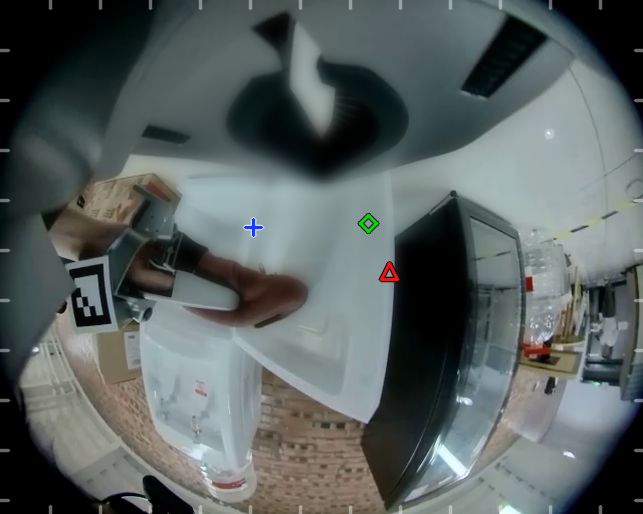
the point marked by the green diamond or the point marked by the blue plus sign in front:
the point marked by the green diamond
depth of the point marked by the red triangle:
12.6 centimetres
